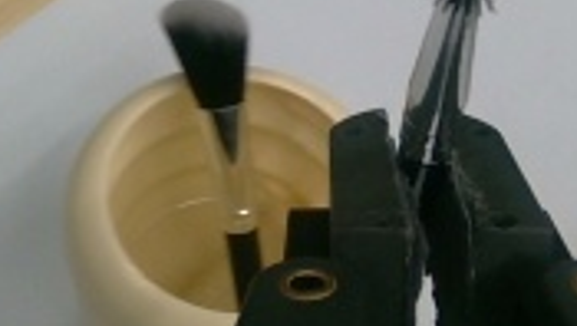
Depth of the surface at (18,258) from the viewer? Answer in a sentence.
From the viewpoint of this photo, the surface at (18,258) is 29.5 centimeters away.
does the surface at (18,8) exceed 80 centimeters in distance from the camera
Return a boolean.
False
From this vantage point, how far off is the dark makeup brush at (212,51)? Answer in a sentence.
The dark makeup brush at (212,51) appears at a camera distance of 21.0 centimeters.
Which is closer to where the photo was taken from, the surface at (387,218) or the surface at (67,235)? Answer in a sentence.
Looking at the surface at (387,218) and the surface at (67,235), the camera sits closer to the surface at (387,218).
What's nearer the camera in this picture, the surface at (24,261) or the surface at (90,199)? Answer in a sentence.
Between the surface at (24,261) and the surface at (90,199), the lens is nearest to the surface at (90,199).
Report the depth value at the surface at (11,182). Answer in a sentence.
The surface at (11,182) appears at a camera distance of 31.0 centimeters.
